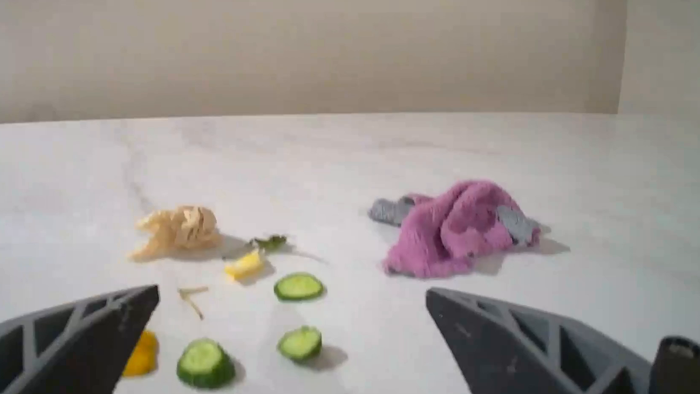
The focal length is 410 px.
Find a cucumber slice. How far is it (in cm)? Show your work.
Location: (203, 367)
Edges: (185, 383), (223, 351)
Size in the image = √((223 − 185)² + (383 − 351)²) = 50 px
Real size ≈ 2.4 cm
Depth = focal length × real size / size in the image = 410 × 2.4 / 50 = 19.7 cm
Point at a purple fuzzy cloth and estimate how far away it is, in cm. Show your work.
Location: (449, 230)
Edges: (446, 192), (468, 271)
Size in the image = √((468 − 446)² + (271 − 192)²) = 82 px
Real size ≈ 6.1 cm
Depth = focal length × real size / size in the image = 410 × 6.1 / 82 = 30.5 cm
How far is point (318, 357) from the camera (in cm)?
21.0
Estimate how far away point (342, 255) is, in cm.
31.9
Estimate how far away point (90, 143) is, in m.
0.74
